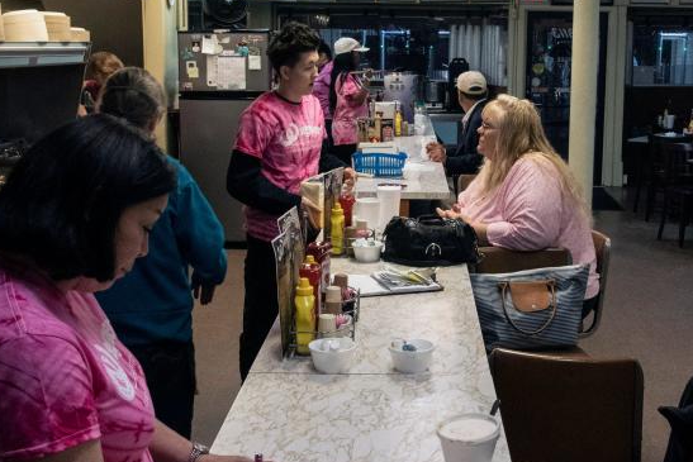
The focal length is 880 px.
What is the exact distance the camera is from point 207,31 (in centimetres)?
792

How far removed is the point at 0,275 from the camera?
1.33 metres

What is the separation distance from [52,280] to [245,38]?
665cm

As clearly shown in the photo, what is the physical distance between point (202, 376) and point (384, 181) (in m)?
1.45

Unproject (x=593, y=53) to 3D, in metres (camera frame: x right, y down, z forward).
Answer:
(2.35, -1.69, 8.11)

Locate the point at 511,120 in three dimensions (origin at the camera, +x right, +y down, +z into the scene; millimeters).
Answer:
(754, -504, 3943)

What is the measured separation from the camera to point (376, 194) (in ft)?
13.7

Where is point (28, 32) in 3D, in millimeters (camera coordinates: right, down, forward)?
(-1775, -1118, 5001)

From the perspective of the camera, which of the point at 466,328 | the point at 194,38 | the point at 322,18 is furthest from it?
the point at 322,18

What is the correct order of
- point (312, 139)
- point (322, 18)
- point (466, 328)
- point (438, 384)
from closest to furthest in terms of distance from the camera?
point (438, 384), point (466, 328), point (312, 139), point (322, 18)

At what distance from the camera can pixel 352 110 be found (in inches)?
303

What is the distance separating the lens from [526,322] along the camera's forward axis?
3.04 meters

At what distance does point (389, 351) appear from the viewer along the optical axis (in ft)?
7.76

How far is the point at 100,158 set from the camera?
135cm

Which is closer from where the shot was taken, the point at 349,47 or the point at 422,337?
the point at 422,337

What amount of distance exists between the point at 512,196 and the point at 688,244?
15.9 ft

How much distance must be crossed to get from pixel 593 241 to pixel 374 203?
102 cm

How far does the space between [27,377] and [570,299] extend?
2.20 m

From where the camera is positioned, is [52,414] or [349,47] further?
[349,47]

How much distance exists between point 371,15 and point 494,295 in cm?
903

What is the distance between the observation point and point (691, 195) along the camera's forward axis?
803 centimetres

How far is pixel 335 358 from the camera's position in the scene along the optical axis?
2.29 metres
